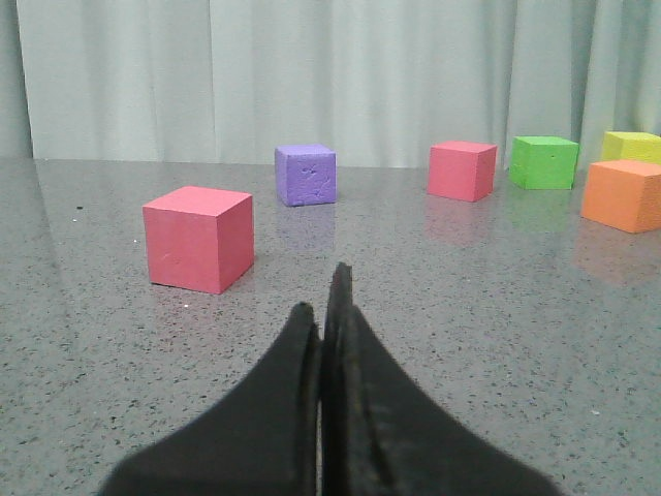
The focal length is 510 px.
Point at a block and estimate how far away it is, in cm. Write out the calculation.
Position in the image: (198, 227)
Endpoints: (147, 239), (253, 239)
Apparent size = 253 - 147 = 106 px
Real size ≈ 8.1 cm
Depth = focal length · real size / apparent size = 510 · 8.1 / 106 = 39.0 cm
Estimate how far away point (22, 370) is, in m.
0.28
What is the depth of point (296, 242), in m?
0.47
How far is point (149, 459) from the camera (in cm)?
5.8
